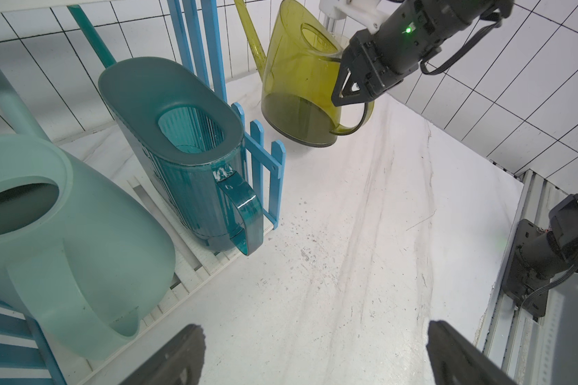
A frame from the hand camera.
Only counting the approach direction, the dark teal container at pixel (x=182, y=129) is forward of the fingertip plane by 17.4 centimetres.
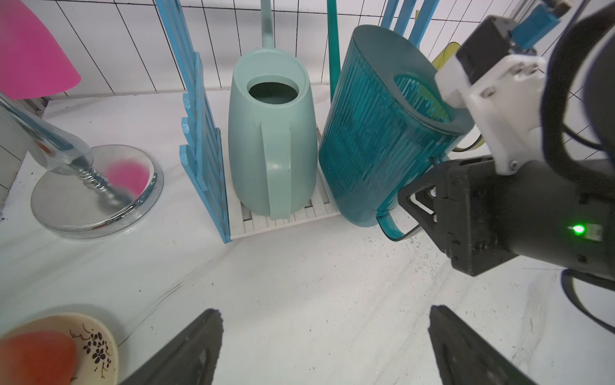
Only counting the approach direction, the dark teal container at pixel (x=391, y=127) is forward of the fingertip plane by 14.1 centimetres.
